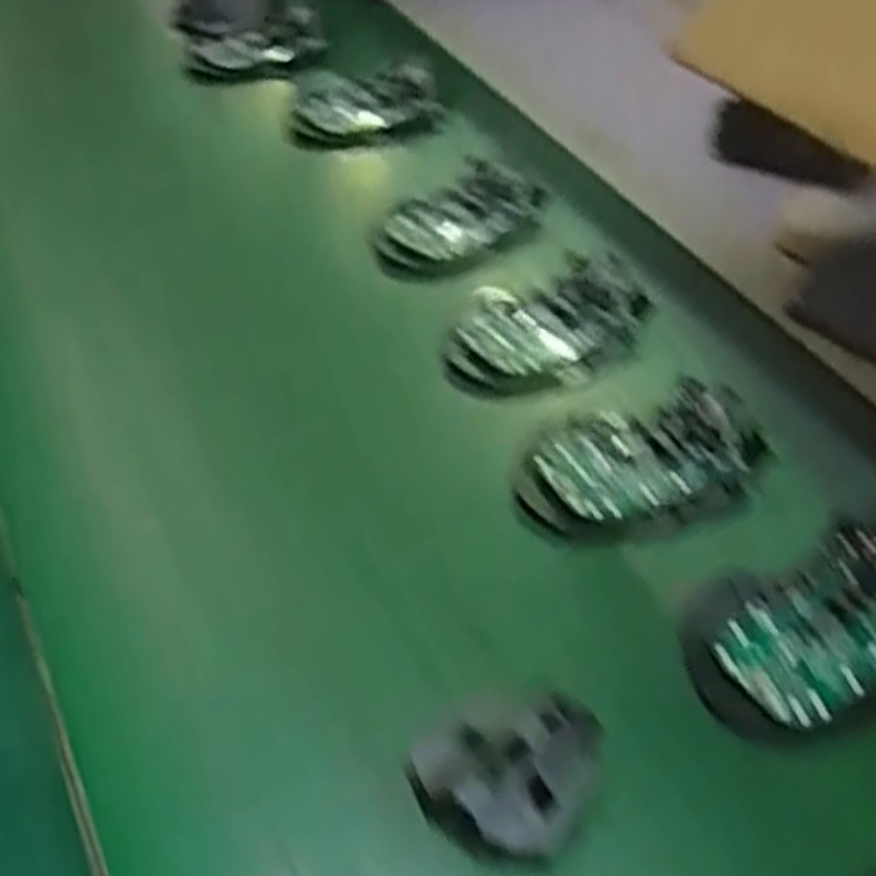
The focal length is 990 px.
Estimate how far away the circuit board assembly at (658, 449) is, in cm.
43.0
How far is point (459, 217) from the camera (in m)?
0.55
